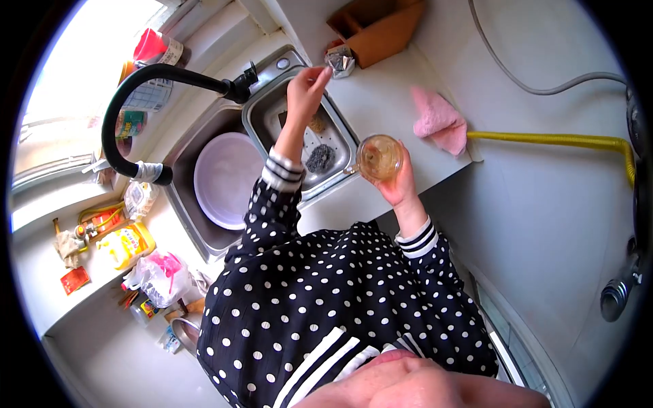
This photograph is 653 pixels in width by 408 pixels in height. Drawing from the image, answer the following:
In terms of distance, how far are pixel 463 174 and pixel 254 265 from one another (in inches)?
22.27

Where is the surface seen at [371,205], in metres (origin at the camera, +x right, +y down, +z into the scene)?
(0.098, -0.006, 0.492)

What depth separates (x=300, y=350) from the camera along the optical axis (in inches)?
6.43

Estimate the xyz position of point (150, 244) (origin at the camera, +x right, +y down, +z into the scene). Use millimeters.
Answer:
(-730, 147, 596)

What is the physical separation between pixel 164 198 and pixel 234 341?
2.203 feet

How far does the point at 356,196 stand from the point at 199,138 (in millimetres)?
565

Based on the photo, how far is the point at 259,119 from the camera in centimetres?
55.0

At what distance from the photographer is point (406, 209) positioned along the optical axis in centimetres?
36.8

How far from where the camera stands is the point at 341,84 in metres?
0.440

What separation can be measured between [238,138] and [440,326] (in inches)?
30.84

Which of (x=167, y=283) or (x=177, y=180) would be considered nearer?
(x=167, y=283)

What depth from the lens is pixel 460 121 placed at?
1.144ft

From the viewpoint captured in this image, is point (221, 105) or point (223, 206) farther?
point (223, 206)

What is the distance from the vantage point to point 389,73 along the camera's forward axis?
403 millimetres

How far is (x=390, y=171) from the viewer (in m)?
0.382

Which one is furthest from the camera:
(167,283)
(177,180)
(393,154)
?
(177,180)

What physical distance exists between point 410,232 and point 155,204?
83.8 cm

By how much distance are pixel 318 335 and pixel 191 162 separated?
2.398 feet

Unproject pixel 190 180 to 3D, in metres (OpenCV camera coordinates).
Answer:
(-0.522, -0.101, 0.643)

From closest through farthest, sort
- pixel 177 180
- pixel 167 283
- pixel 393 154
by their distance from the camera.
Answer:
pixel 393 154 < pixel 167 283 < pixel 177 180

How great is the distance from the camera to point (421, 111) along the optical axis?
377 millimetres

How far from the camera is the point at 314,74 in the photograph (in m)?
0.321
